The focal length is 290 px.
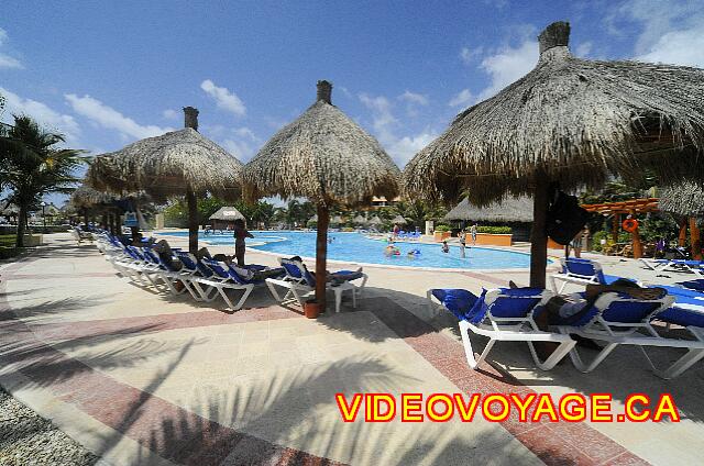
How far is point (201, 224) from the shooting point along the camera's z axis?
4356 centimetres

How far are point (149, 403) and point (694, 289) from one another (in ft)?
28.1

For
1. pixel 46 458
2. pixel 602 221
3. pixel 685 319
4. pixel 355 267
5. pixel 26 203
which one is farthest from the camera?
pixel 602 221

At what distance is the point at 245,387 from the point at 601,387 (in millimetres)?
3558

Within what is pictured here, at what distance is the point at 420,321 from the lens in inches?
192

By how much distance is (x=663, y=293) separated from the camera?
3.30 m

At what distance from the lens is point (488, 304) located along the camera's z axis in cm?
319

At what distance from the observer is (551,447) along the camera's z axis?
2.16 metres

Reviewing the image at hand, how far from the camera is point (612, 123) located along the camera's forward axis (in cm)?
287

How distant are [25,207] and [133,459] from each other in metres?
19.9

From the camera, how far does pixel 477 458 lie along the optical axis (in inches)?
80.5

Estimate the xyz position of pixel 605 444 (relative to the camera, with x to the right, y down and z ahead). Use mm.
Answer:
(1896, 1583, 2195)

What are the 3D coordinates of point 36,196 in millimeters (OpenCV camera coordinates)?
(-16653, -1947, 15516)

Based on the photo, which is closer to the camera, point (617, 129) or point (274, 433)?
point (274, 433)

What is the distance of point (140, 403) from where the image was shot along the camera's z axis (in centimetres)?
258

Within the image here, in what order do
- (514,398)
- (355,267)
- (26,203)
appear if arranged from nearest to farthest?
(514,398)
(355,267)
(26,203)

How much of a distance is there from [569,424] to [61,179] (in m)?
21.9

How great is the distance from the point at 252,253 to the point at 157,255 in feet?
26.8

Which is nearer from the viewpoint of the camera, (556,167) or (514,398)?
(514,398)

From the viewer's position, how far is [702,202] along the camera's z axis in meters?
9.38

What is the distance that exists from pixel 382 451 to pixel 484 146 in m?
3.26

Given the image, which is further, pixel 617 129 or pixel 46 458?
pixel 617 129

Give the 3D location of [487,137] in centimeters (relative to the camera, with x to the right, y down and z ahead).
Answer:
(163, -114, 352)
